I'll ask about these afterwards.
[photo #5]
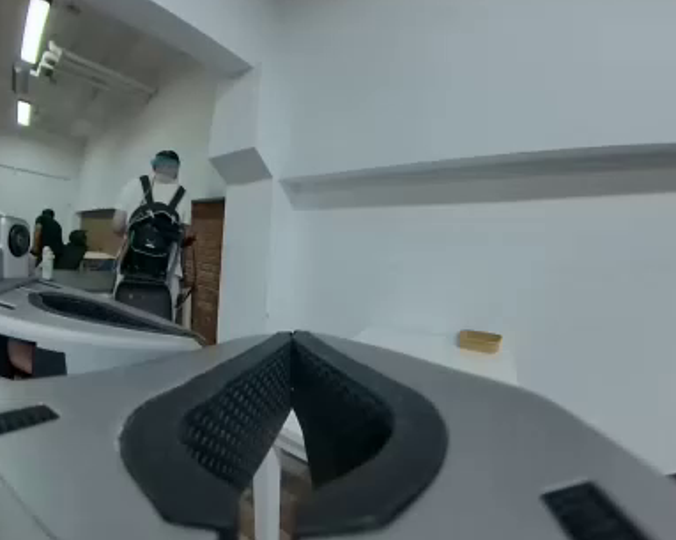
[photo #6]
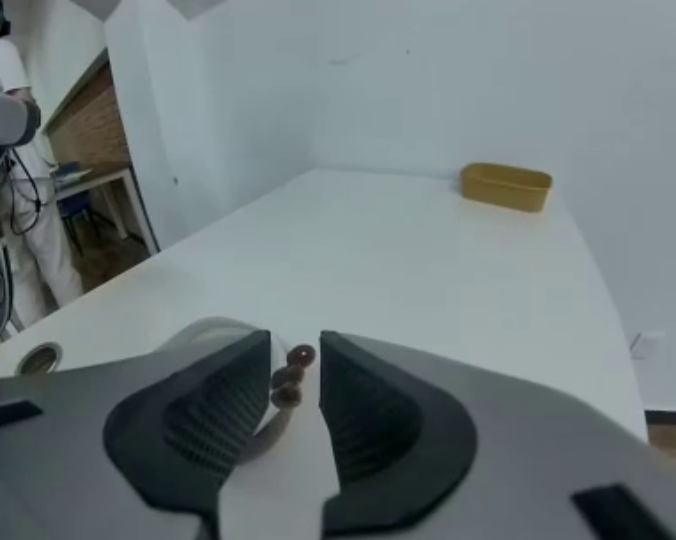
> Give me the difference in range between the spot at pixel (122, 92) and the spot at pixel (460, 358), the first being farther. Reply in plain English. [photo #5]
The spot at pixel (122, 92) is more remote from the camera than the spot at pixel (460, 358) by 1.40m.
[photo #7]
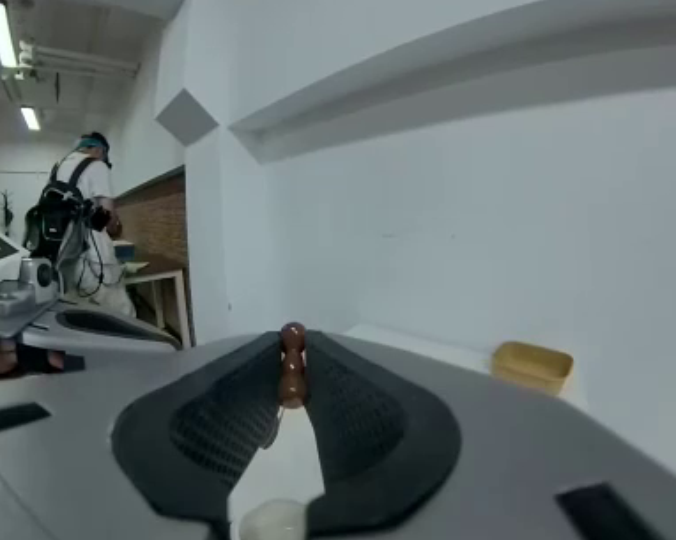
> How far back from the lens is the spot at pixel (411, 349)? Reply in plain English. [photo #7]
The camera sees the spot at pixel (411, 349) at a depth of 0.73m.
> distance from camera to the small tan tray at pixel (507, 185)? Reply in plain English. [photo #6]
Measured from the camera, the small tan tray at pixel (507, 185) is 0.44m away.
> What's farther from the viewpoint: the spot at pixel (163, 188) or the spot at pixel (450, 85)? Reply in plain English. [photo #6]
Between the spot at pixel (163, 188) and the spot at pixel (450, 85), the more distant from the lens is the spot at pixel (163, 188).
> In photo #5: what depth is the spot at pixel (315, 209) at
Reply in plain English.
The estimated depth of the spot at pixel (315, 209) from the camera is 1.50m.
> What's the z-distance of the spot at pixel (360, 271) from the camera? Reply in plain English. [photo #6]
Relative to the camera, the spot at pixel (360, 271) sits at a depth of 0.35m.
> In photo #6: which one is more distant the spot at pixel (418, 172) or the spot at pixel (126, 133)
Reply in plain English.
Of the spot at pixel (418, 172) and the spot at pixel (126, 133), the one sitting further away is the spot at pixel (126, 133).
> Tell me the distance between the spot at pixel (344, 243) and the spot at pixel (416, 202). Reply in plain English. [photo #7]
The distance from the spot at pixel (344, 243) to the spot at pixel (416, 202) is 0.28m.
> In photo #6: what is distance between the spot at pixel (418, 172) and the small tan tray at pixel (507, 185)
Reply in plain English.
The segment joining the spot at pixel (418, 172) and the small tan tray at pixel (507, 185) has a length of 0.23m.
